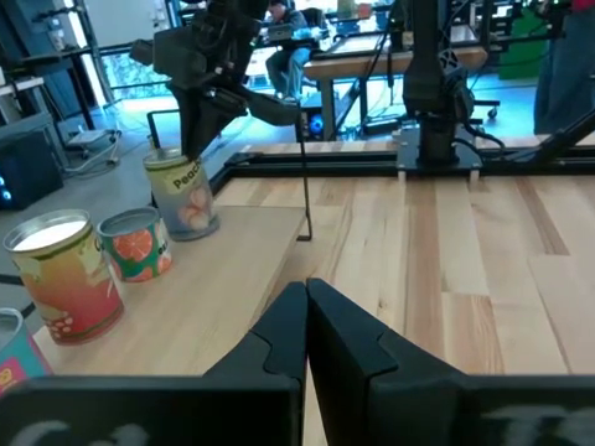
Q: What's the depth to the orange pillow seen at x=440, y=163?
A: not visible
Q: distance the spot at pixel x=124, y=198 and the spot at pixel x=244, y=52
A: ~105.9 inches
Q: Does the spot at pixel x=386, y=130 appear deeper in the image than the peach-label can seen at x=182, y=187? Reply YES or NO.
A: YES
